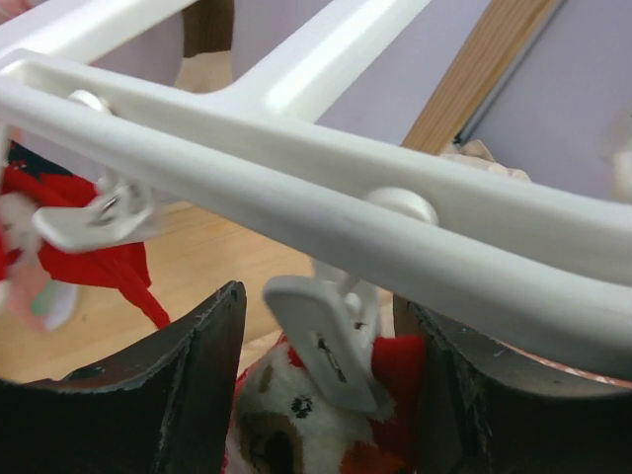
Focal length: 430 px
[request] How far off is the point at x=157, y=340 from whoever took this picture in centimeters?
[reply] It's 9.2cm away.
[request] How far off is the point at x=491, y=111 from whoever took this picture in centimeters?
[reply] It's 88.6cm away.
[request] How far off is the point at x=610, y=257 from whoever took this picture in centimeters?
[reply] It's 6.8cm away.
